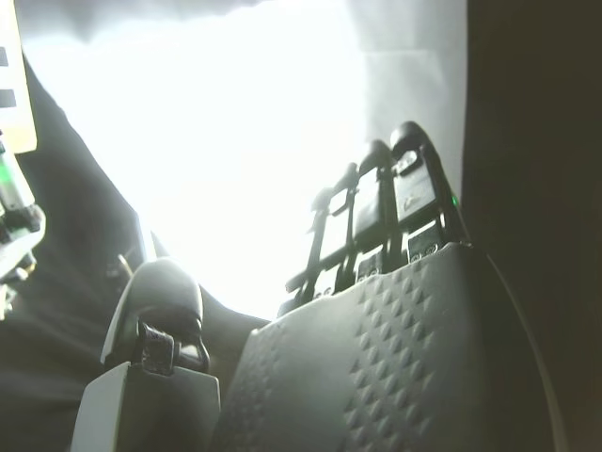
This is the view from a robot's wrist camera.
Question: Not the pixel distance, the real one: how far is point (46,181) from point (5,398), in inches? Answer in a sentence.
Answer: The distance from point (46,181) to point (5,398) is 21.6 inches.

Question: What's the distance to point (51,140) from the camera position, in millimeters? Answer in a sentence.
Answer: The depth of point (51,140) is 639 millimeters.

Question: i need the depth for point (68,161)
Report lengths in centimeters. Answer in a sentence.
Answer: Measured from the camera, point (68,161) is 66.5 centimeters away.

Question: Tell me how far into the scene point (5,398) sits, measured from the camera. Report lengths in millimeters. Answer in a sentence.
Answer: In this image, the depth of point (5,398) is roughly 726 millimeters.

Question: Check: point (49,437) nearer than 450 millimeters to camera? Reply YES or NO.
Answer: NO

